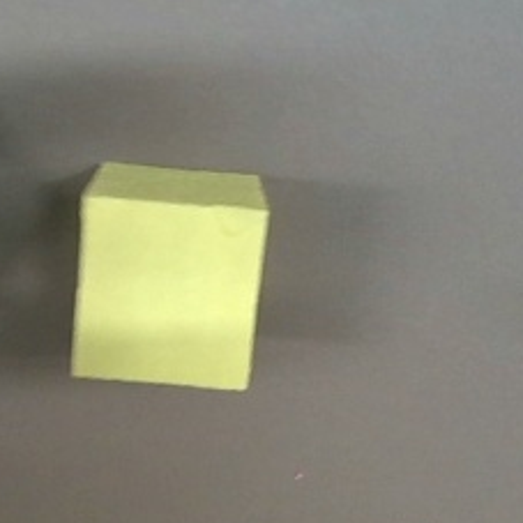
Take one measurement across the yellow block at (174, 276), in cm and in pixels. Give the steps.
Real size: about 5.9 cm
Opposite edges: (81, 268), (260, 284)
Size in pixels = sqrt((260 - 81)^2 + (284 - 268)^2) = 180 px
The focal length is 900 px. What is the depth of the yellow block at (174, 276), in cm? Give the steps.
Distance from the camera = focal length * real size / size in pixels = 900 * 5.9 / 180 = 29.5 cm
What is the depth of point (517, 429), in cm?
36.6
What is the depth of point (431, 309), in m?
0.353
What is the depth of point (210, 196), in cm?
30.0
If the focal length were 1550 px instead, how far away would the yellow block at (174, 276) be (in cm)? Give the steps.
Distance from the camera = focal length * real size / size in pixels = 1550 * 5.9 / 180 = 50.8 cm
